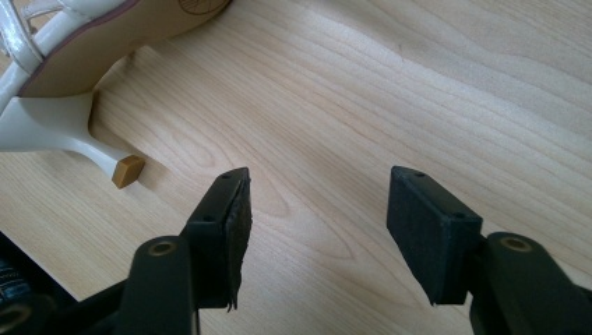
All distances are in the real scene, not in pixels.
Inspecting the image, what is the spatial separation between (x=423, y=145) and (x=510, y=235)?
0.09m

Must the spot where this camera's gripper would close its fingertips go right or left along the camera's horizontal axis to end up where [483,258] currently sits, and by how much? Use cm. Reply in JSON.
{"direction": "right", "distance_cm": 3.2}

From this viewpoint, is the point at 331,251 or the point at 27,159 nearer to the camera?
the point at 331,251

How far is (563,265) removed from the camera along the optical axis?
137 mm

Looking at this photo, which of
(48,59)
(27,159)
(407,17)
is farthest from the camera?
(27,159)

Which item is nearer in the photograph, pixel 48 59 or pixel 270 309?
pixel 48 59

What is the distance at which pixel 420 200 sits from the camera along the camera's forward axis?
7.9cm

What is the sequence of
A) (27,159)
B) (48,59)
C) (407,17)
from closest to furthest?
(48,59) → (407,17) → (27,159)

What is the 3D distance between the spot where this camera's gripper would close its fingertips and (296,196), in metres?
0.05

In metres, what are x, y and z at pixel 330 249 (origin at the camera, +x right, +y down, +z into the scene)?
(0.018, 0.042, 0.156)

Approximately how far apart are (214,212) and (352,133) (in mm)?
101

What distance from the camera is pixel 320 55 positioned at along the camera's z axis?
0.16m

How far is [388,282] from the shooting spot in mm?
150

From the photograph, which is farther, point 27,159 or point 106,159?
point 27,159

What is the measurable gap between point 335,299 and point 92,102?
18.3 centimetres

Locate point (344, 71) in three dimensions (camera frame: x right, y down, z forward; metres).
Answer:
(0.025, -0.050, 0.159)

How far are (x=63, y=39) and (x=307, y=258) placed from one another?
0.487 feet

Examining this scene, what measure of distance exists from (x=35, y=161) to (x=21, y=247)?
55 millimetres

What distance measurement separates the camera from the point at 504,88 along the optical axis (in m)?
0.14

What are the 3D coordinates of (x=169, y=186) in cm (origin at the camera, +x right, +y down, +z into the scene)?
(-7.2, 1.1, 17.4)

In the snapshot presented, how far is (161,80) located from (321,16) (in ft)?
0.33

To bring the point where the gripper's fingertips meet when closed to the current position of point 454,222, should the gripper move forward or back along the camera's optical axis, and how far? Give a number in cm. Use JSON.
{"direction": "back", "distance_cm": 4.5}

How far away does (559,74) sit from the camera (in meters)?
0.14

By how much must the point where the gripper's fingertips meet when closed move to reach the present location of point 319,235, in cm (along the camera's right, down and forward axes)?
(0.3, 2.9, 4.5)

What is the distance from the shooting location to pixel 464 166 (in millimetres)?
146

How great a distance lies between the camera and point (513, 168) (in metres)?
0.14

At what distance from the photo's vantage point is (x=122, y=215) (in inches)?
7.04
